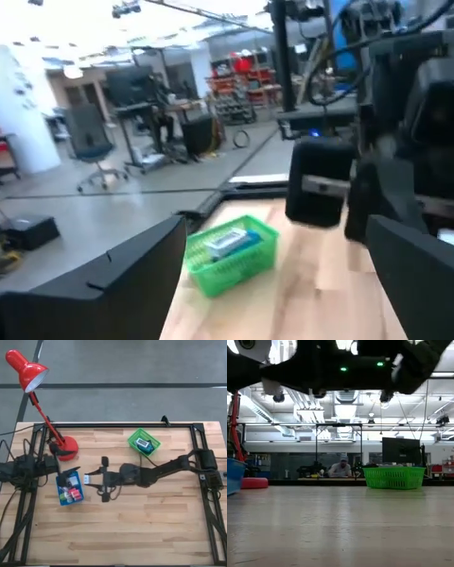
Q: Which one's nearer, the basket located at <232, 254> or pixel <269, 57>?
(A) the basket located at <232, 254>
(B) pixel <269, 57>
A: A
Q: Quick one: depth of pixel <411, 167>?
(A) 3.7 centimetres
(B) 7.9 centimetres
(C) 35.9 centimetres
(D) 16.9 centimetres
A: D
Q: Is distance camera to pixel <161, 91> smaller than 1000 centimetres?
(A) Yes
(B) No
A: A
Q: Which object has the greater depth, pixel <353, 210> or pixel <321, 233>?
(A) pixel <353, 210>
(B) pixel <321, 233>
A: B
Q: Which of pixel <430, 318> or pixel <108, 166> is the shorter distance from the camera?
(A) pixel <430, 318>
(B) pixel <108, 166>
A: A
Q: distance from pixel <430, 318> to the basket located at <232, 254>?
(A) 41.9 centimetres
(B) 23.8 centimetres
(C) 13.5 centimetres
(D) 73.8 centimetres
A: A
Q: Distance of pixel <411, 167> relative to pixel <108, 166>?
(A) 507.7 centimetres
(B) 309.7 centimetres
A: A
